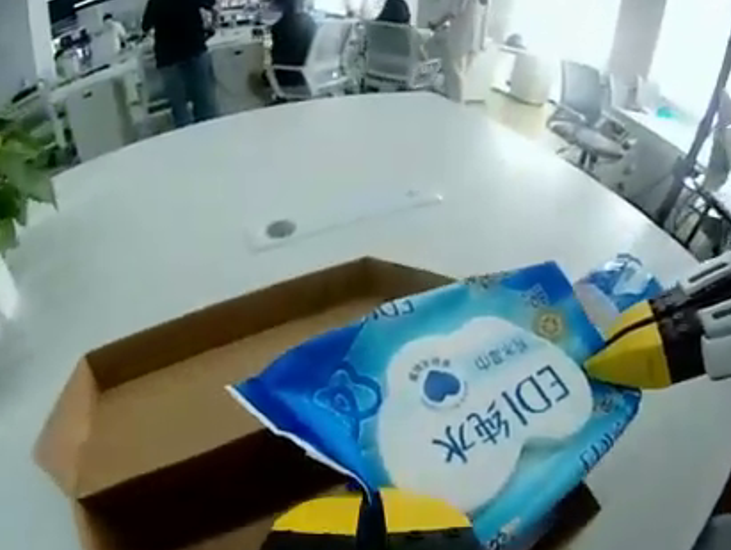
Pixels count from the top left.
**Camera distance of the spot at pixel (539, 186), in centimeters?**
65.7 cm

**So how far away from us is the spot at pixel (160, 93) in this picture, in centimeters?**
227.7 cm

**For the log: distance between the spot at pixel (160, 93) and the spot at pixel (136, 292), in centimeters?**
265.5 cm

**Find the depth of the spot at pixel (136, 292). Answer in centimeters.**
40.0 cm

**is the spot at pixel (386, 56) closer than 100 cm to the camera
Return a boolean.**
False

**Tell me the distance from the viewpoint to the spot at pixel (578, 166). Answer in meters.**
2.439 m

